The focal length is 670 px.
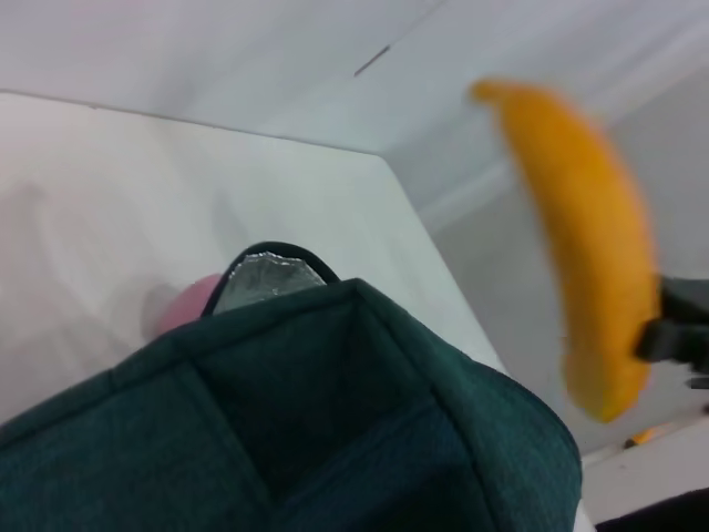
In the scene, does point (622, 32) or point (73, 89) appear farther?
point (622, 32)

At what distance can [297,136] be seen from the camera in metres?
0.707

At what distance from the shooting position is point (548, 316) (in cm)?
154.2

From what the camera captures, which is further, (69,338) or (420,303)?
(420,303)

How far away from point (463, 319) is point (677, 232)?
78.7 centimetres

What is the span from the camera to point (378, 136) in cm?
82.6

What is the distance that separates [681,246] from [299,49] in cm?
116.3

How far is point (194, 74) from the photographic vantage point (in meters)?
0.502

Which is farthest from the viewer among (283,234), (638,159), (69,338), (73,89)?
(638,159)

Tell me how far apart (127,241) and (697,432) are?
4.822 feet

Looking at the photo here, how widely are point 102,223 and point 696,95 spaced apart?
4.281 feet

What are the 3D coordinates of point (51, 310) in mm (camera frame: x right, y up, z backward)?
(-162, -23, -372)

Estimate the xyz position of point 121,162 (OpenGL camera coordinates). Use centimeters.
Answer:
(-15.9, 7.5, -47.6)

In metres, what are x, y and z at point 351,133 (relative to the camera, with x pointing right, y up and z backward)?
(0.005, 0.155, -0.772)

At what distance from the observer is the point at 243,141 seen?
0.627 meters

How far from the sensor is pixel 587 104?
1.173 meters

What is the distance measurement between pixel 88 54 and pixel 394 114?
0.422 meters

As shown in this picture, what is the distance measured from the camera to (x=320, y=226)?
26.48 inches

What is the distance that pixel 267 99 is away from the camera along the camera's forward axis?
1.955 ft

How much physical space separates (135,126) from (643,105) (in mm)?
1203

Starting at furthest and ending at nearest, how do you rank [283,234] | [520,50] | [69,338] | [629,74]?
[629,74] → [520,50] → [283,234] → [69,338]

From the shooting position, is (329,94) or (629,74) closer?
(329,94)

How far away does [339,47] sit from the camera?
56.6cm
